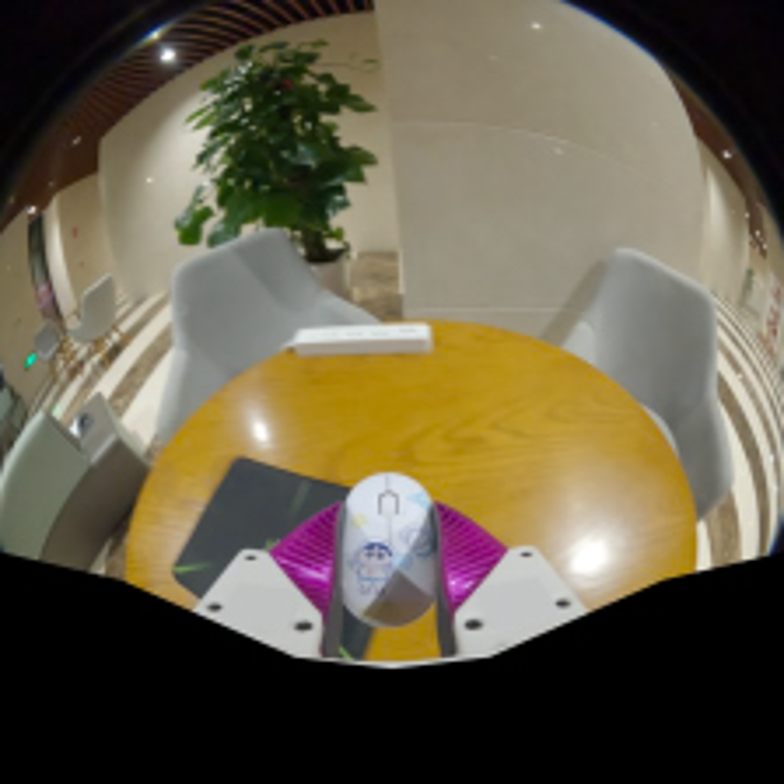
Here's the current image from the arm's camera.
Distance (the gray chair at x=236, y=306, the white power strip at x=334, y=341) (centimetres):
66.4
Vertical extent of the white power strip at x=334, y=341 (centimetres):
3.0
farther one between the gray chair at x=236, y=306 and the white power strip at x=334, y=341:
gray chair
